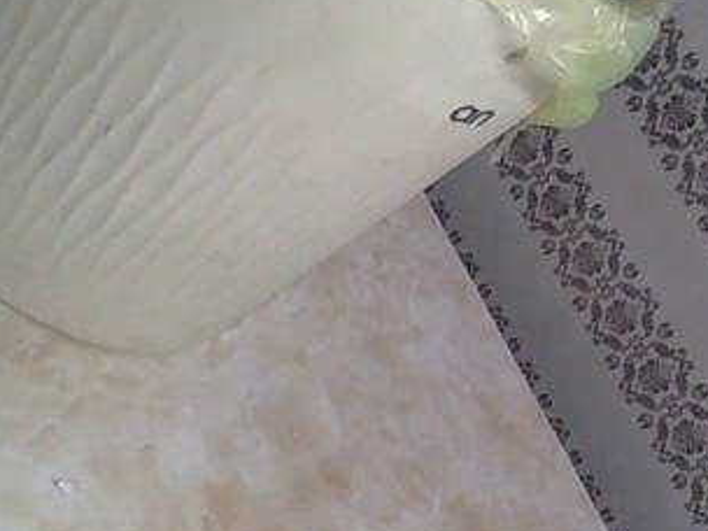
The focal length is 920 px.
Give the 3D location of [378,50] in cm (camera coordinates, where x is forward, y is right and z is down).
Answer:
(33.2, 0.9, -7.5)

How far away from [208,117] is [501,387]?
0.437 meters

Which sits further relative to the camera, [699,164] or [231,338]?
[699,164]

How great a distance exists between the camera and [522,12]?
31.9 cm

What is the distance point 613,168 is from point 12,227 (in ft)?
1.735

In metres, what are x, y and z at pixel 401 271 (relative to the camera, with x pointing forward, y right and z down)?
(0.722, 0.038, 0.005)

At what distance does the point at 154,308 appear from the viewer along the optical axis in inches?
17.90

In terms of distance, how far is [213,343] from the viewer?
1.773 ft

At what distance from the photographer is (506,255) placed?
0.858 m

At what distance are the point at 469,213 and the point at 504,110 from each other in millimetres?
507

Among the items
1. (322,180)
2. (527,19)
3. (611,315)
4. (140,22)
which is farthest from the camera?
(611,315)

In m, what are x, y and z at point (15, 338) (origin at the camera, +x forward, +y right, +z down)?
(0.452, -0.162, 0.036)

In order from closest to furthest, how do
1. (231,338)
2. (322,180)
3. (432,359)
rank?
(322,180), (231,338), (432,359)

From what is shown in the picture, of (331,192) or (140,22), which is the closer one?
(140,22)

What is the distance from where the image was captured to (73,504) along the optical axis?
0.420m

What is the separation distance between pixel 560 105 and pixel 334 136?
0.096m

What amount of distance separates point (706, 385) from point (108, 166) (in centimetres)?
54.9

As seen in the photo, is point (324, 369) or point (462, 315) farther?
point (462, 315)

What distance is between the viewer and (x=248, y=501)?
48.9 cm

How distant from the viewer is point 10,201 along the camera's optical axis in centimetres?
41.7

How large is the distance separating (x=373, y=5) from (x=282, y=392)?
292 mm

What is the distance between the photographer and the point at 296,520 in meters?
0.504

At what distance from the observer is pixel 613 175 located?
2.593 ft
